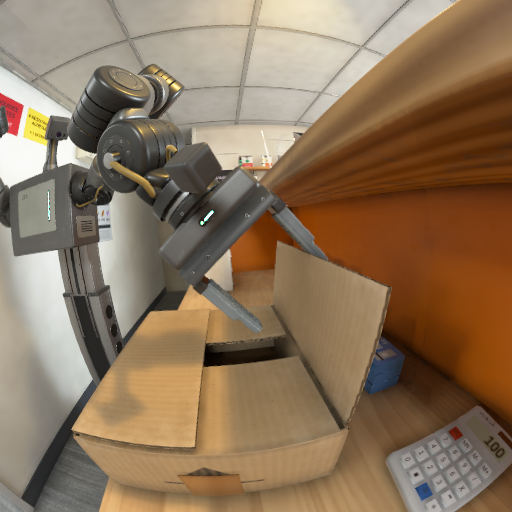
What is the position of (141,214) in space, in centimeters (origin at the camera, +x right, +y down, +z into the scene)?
(-154.1, -55.9, 269.2)

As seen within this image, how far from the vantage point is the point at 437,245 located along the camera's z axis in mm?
258

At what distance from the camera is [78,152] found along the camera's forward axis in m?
1.167

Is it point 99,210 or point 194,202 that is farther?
point 99,210

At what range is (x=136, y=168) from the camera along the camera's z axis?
0.532 ft

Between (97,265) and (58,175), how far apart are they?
42.4cm

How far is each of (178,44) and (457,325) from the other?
4.751ft

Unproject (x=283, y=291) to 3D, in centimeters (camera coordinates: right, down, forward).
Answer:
(3.9, 5.0, 30.8)

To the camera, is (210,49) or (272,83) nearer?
(210,49)

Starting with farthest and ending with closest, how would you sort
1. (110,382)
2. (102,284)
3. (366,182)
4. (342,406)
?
(102,284)
(366,182)
(110,382)
(342,406)

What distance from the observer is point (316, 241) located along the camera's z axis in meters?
0.746

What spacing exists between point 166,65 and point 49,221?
1.068 meters

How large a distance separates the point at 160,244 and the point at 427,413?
3836mm

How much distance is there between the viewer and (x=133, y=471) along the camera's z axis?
0.101 metres

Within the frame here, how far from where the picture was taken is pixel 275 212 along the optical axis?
0.212 meters

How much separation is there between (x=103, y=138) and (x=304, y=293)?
0.254 meters

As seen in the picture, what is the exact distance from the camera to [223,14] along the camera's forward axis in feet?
1.814

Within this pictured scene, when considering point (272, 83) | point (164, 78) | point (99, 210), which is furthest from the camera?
point (99, 210)

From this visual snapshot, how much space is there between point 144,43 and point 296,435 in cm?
141.3

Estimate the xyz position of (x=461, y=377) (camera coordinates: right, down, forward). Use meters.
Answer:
(0.299, 0.177, 0.189)

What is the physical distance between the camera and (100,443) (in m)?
0.094

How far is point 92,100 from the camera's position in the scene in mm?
135

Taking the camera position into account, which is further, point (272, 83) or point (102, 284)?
point (272, 83)
